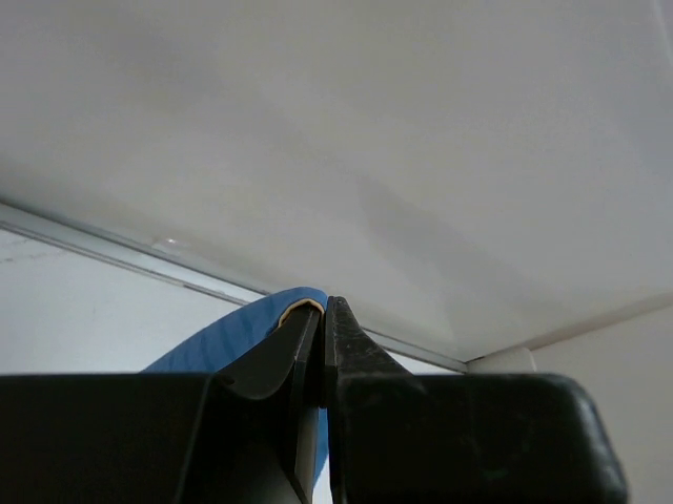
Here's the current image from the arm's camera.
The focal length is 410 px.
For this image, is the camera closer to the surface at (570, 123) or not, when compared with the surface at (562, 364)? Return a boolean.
true
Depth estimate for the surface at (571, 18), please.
~31.3 cm
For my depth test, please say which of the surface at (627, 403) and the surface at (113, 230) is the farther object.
the surface at (627, 403)
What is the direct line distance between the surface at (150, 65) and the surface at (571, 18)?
~33.1 cm
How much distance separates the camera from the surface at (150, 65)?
~32.6 cm
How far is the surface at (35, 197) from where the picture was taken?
~45.2 cm
